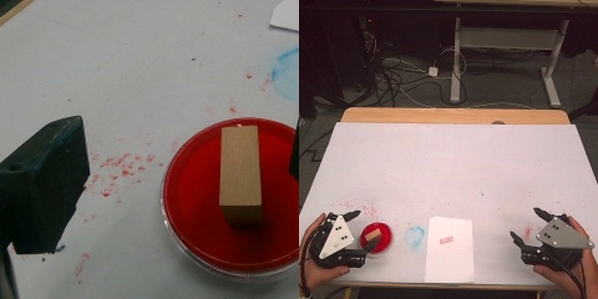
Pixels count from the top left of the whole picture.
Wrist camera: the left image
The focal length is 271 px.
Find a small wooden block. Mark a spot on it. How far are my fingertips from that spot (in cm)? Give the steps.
Where the fingertips would meet: pixel (187, 137), depth ≈ 10.8 cm
Small wooden block: pixel (239, 173), depth ≈ 10.3 cm
Forward = object depth - fingertip depth = 10.3 - 10.8 = -0.5 cm
Right of the fingertips ≈ 2.0 cm
Down from the fingertips ≈ 1.4 cm
Straight-line distance = sqrt(forward^2 + right^2 + down^2) = sqrt((-0.5)^2 + 2.0^2 + 1.4^2) = 2.5 cm
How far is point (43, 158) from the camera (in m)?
0.07
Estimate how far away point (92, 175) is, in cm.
17.3
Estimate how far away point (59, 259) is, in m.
0.15
